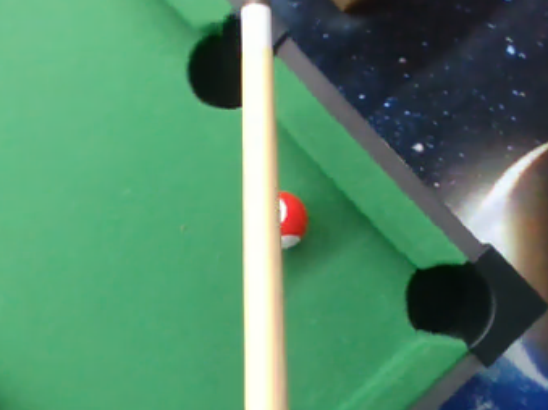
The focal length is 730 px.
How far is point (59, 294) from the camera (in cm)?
32.3
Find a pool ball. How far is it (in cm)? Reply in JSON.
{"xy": [295, 213], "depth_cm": 31.8}
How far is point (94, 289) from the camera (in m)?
0.324
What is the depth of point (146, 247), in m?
0.325
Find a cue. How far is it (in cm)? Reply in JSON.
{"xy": [265, 391], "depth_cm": 16.3}
